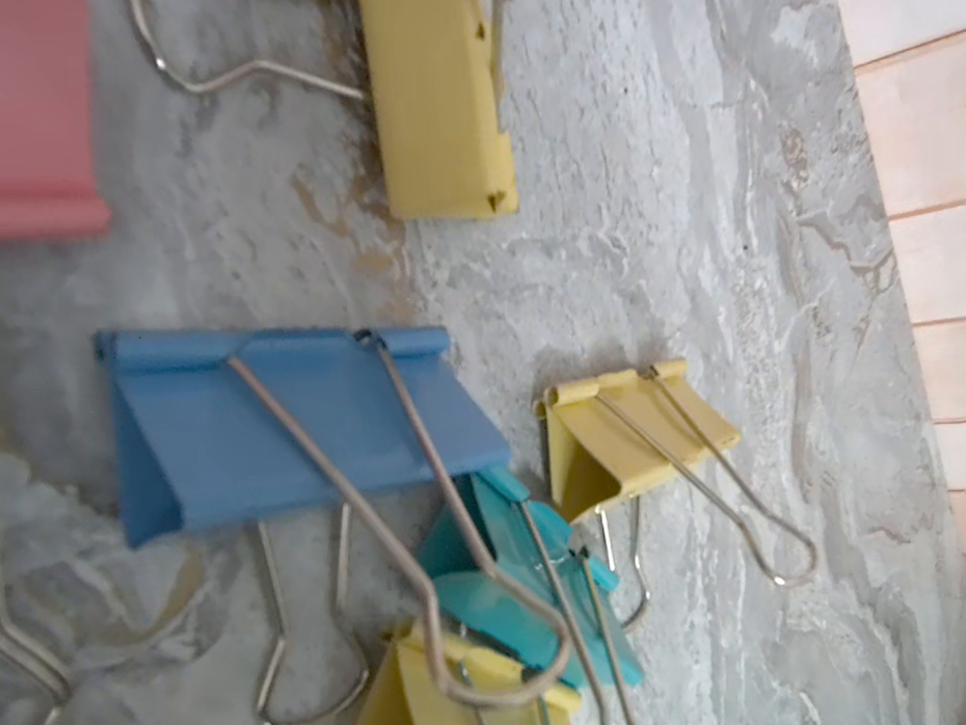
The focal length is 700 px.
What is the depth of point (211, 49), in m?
0.094
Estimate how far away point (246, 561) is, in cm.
10.0
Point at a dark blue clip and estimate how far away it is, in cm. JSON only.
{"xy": [211, 460], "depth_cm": 8.2}
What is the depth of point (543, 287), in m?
0.144
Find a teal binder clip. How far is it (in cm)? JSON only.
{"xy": [522, 525], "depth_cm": 12.9}
